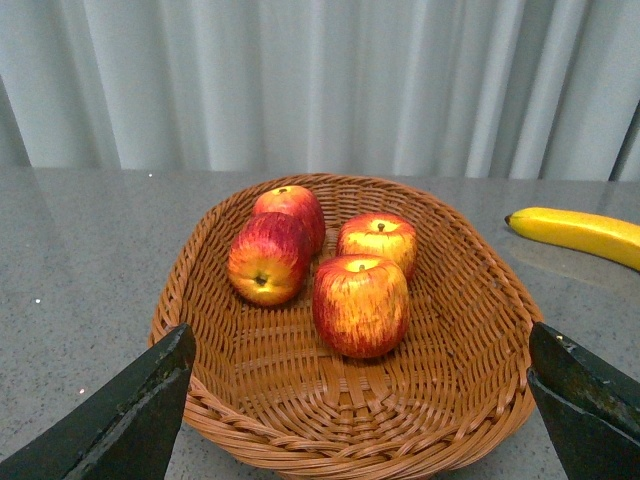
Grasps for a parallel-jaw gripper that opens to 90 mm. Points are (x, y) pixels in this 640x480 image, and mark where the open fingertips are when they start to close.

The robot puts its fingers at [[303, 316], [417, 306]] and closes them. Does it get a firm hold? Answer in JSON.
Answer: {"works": true}

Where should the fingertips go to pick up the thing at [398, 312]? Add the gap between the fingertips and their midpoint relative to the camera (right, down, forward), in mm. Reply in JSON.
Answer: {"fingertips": [[297, 299], [423, 310]], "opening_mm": 88, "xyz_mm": [28, 41, 278]}

